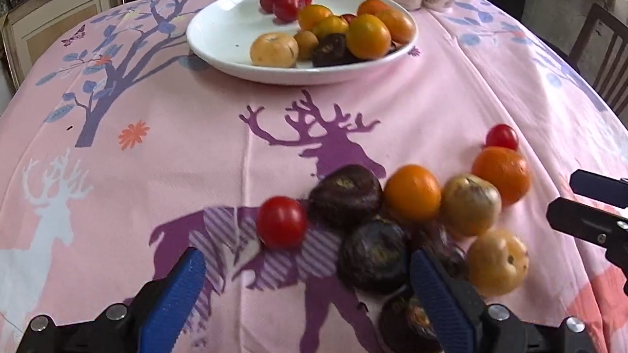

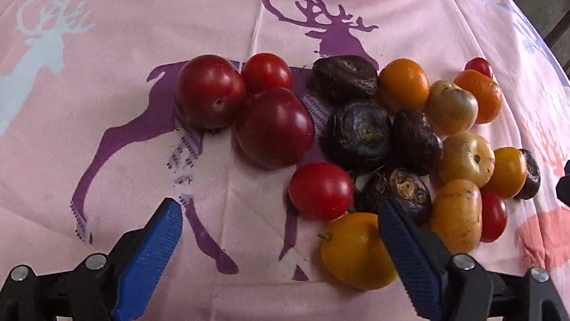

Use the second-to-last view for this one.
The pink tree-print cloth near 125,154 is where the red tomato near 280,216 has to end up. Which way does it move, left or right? left
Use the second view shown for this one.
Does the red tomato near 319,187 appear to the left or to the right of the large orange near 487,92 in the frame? left
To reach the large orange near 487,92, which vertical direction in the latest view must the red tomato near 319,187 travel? up
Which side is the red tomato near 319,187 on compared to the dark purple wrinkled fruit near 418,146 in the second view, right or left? left
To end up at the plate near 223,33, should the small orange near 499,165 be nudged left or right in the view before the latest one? left
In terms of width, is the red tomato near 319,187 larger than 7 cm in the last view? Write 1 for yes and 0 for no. 0
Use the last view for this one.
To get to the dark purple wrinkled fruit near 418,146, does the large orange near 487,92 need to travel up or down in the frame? down
